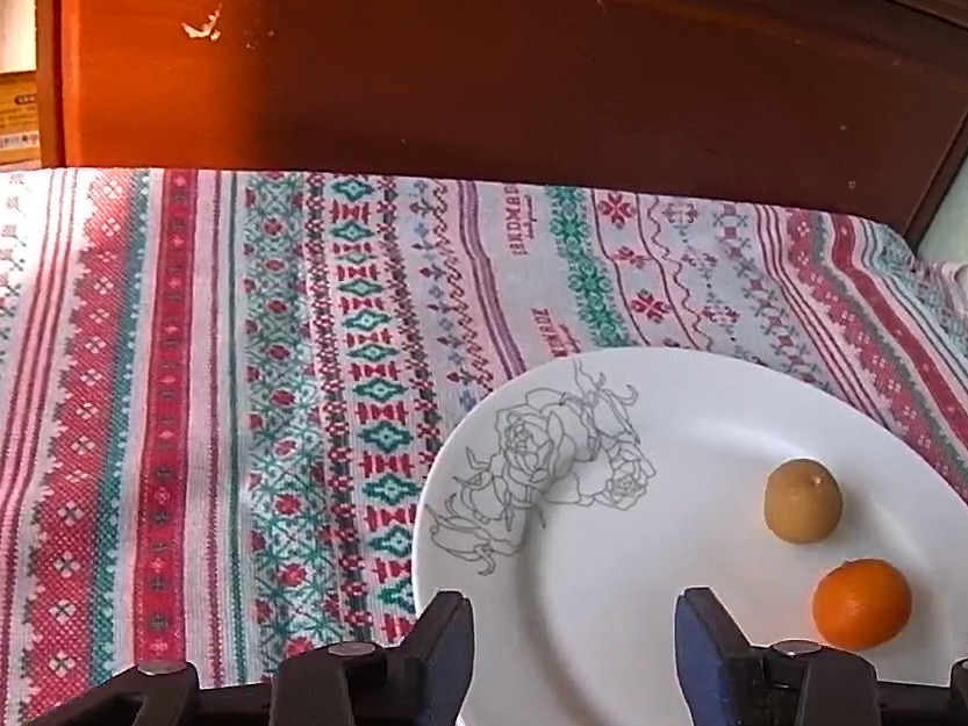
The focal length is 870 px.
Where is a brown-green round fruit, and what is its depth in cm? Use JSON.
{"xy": [802, 500], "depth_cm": 27.2}
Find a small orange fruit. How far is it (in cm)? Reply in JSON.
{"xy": [862, 603], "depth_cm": 24.0}
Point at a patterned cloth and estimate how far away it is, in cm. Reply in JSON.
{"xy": [54, 414], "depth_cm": 23.4}
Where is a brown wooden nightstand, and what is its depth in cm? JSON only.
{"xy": [517, 29], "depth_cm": 32.5}
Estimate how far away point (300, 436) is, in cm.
25.2
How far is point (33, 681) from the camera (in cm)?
17.8
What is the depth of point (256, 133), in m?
0.329
